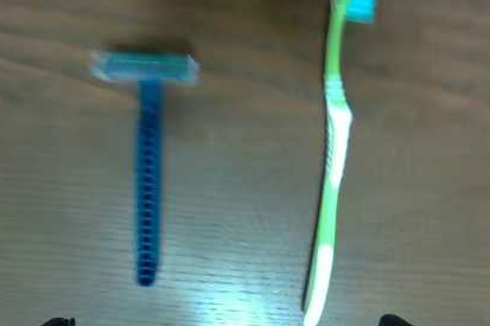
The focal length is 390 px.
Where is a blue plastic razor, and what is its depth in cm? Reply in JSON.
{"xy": [148, 69], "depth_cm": 16.9}
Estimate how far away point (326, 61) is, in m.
0.182
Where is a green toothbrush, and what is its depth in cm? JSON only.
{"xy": [357, 13], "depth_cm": 17.2}
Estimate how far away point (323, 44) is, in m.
0.181
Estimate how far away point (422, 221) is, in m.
0.203
